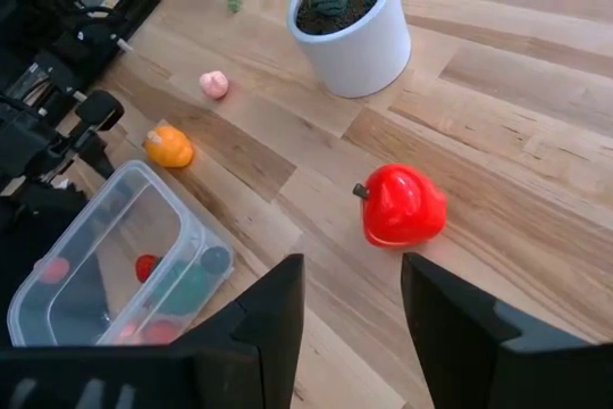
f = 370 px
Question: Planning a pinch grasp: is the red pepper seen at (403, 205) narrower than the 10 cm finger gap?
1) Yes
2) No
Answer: 1)

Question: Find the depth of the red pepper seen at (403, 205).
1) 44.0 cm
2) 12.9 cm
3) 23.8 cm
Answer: 3)

